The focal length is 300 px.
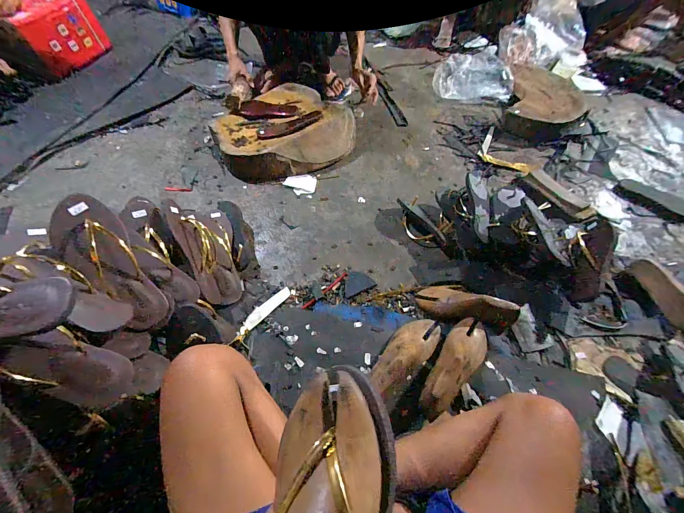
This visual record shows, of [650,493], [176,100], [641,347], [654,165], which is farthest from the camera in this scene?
[176,100]

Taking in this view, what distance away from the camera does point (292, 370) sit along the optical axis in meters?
0.64

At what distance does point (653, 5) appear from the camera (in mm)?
1284

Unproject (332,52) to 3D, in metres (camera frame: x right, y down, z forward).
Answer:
(-0.038, -0.837, 1.237)

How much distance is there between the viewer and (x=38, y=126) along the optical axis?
3.659ft

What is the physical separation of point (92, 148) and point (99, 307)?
0.90m

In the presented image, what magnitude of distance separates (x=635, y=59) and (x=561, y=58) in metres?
0.28

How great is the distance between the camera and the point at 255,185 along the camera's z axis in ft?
3.20

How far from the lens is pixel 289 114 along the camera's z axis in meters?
1.11

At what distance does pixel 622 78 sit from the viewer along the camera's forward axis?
1269 mm

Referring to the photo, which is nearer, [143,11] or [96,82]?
[96,82]

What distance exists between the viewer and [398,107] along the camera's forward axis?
4.005 ft

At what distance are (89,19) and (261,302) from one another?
5.276 feet

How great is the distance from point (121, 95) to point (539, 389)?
5.910 feet

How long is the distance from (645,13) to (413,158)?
1295 mm

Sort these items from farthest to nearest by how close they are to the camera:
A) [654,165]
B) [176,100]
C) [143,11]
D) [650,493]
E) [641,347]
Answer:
[143,11], [176,100], [654,165], [641,347], [650,493]

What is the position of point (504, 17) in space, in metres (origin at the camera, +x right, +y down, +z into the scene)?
(0.716, -1.050, 1.324)

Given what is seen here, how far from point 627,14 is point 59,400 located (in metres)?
2.27

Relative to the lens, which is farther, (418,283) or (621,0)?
(621,0)

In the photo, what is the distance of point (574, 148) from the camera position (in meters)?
1.04

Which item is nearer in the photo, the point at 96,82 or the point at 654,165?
the point at 654,165

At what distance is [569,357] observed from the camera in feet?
2.25

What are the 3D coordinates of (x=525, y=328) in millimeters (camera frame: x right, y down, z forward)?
(432, 171, 710)
